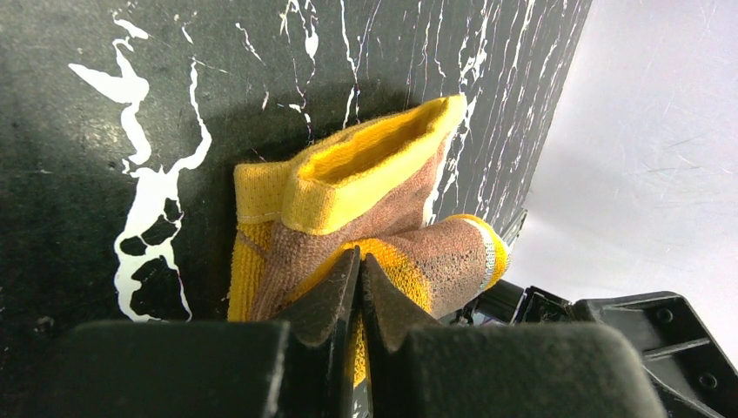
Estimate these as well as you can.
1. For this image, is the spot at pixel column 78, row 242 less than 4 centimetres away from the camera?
no
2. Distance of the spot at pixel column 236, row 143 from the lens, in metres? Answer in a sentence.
Along the camera's viewing axis, the spot at pixel column 236, row 143 is 0.102 metres out.
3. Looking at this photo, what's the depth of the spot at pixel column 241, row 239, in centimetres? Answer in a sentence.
From where the picture was taken, the spot at pixel column 241, row 239 is about 10.7 centimetres away.
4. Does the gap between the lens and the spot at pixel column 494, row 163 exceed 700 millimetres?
no
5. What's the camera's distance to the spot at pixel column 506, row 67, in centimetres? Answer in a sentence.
The depth of the spot at pixel column 506, row 67 is 29.9 centimetres.
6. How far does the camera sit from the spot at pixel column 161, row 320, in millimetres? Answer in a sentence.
The spot at pixel column 161, row 320 has a depth from the camera of 100 millimetres.
